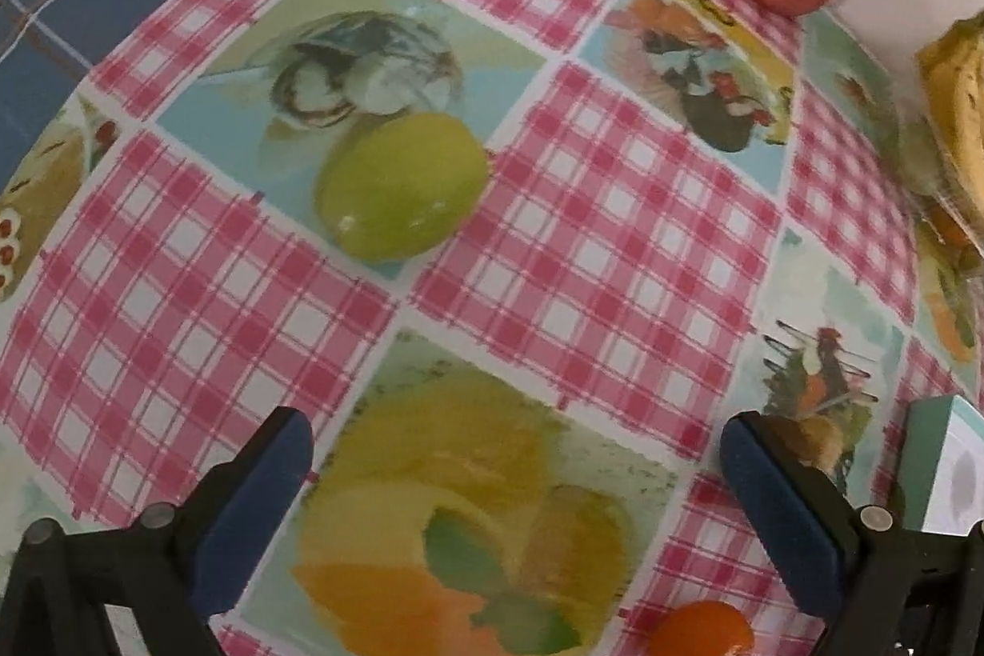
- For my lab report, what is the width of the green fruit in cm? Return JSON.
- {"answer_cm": 4.9}
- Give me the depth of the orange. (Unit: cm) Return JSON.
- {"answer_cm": 11.0}
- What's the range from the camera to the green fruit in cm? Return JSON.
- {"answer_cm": 12.6}
